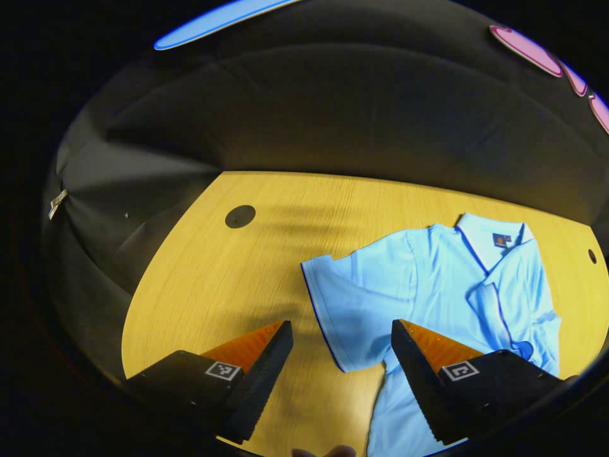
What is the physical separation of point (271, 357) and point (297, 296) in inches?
4.95

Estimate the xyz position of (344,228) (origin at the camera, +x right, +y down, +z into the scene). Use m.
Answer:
(0.056, -0.001, 0.277)

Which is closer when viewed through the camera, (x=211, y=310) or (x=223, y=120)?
(x=211, y=310)

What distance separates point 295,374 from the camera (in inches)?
6.02

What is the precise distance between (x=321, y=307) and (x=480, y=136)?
0.32 meters

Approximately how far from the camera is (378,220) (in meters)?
0.28

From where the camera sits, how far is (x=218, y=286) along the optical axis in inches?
9.39

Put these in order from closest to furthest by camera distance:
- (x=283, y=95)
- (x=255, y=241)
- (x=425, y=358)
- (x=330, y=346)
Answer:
1. (x=425, y=358)
2. (x=330, y=346)
3. (x=283, y=95)
4. (x=255, y=241)

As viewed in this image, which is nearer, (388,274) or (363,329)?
(363,329)

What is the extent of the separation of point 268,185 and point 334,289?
253 millimetres

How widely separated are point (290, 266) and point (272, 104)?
9.41 inches

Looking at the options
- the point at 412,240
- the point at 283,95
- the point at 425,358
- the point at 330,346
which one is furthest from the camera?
the point at 412,240

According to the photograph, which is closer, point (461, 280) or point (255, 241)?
point (461, 280)

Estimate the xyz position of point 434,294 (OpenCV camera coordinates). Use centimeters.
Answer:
(14.6, 8.8, 18.7)

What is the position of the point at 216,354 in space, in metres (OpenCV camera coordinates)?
(-0.055, 0.078, 0.086)

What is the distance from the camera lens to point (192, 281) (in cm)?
24.8

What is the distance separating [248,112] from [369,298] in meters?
0.32

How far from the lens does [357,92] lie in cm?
17.7

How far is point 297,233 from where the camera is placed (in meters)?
0.28

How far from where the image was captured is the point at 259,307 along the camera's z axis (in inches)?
8.38

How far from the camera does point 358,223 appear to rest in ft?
0.92

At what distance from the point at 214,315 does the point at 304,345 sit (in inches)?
4.54

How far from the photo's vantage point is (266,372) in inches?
3.15
